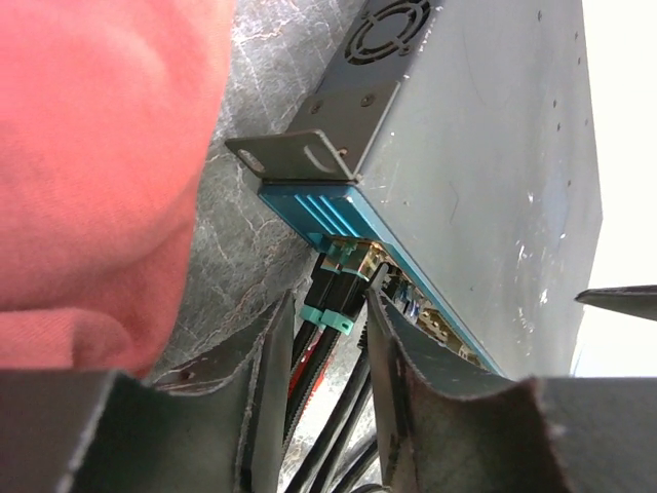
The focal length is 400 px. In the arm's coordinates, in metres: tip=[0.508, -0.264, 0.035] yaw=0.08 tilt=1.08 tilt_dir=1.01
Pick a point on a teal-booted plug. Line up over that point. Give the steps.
Teal-booted plug: at (332, 318)
Spot straight below the gripper: (329, 298)
Gap right in the picture ~ -0.005 m
Gap up in the picture ~ -0.006 m
Picture right, in the arm's axes = (cos(yaw), sin(yaw)) = (cos(0.08), sin(0.08)) = (0.997, 0.080)
Picture up, in the arm's axes = (-sin(yaw), cos(yaw)) = (-0.080, 0.997)
Move = gap right * picture right + gap up * picture up = -0.005 * (0.997, 0.080) + (-0.006) * (-0.080, 0.997) = (-0.005, -0.006) m
Goal = tip + move = (0.508, -0.264) + (-0.005, -0.006) = (0.503, -0.270) m
Distance to move = sqrt((-0.005)**2 + (-0.006)**2) = 0.008 m
Lined up to begin with (within 0.02 m)? 0.008 < 0.02, so yes
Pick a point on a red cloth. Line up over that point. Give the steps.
Red cloth: at (113, 84)
Spot straight below the gripper: (329, 298)
Gap right in the picture ~ -0.074 m
Gap up in the picture ~ 0.059 m
Picture right, in the arm's axes = (cos(yaw), sin(yaw)) = (cos(0.08), sin(0.08)) = (0.997, 0.080)
Picture up, in the arm's axes = (-sin(yaw), cos(yaw)) = (-0.080, 0.997)
Move = gap right * picture right + gap up * picture up = -0.074 * (0.997, 0.080) + 0.059 * (-0.080, 0.997) = (-0.078, 0.053) m
Goal = tip + move = (0.508, -0.264) + (-0.078, 0.053) = (0.430, -0.211) m
Distance to move = sqrt((-0.078)**2 + 0.053**2) = 0.094 m
Lined up to begin with (within 0.02 m)? 0.094 >= 0.02, so no
